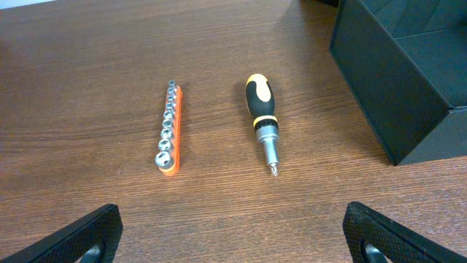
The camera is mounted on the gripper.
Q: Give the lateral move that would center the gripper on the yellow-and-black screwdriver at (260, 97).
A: 1.1 inches right
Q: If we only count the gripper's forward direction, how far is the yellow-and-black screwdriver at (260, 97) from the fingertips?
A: approximately 6.6 inches
